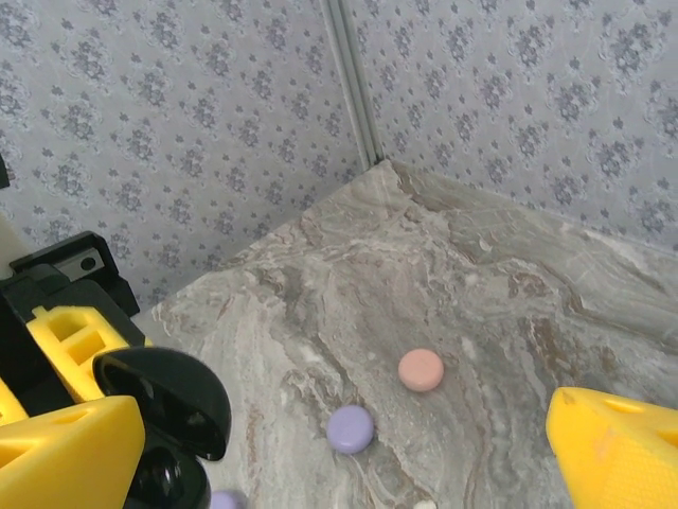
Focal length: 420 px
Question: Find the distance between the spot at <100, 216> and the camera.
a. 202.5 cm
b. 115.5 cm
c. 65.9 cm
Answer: c

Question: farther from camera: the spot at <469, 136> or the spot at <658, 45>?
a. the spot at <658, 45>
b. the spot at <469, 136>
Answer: b

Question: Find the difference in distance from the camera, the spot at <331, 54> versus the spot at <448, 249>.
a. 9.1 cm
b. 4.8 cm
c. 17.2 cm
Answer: c

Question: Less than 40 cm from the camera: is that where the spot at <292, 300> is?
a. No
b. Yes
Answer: a

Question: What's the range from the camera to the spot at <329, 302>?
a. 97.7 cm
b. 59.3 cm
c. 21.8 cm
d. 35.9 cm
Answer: b

